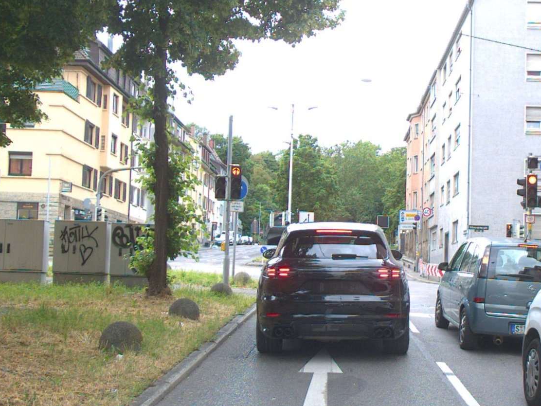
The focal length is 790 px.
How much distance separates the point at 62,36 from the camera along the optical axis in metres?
8.96

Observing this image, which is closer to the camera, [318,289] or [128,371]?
[128,371]

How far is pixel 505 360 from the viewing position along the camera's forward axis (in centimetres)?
994

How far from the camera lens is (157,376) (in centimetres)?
795

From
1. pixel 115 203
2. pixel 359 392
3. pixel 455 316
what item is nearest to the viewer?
pixel 359 392

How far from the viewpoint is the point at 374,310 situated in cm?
935

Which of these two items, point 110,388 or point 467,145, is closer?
point 110,388

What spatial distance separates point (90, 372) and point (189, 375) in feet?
4.06

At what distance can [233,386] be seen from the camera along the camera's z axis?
815cm

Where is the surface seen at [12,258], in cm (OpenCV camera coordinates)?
(-546, 114, 1739)

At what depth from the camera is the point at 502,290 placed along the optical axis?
10.6 meters

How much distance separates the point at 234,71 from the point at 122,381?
31.3 ft

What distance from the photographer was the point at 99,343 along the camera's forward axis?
30.2 feet

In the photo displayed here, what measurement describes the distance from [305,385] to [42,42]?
465 cm

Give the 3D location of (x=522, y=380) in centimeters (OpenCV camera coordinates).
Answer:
(287, 192, 867)

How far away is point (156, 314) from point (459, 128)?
35.9 m

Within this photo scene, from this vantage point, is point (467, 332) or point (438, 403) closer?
point (438, 403)

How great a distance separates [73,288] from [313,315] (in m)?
7.49

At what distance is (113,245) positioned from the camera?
17.4 m

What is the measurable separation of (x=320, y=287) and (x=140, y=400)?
10.0ft

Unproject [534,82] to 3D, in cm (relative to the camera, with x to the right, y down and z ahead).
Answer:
(1381, -606, 4031)

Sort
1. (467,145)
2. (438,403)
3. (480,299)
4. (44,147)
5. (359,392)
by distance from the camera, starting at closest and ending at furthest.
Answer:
(438,403), (359,392), (480,299), (467,145), (44,147)

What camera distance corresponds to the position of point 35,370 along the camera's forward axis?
748cm
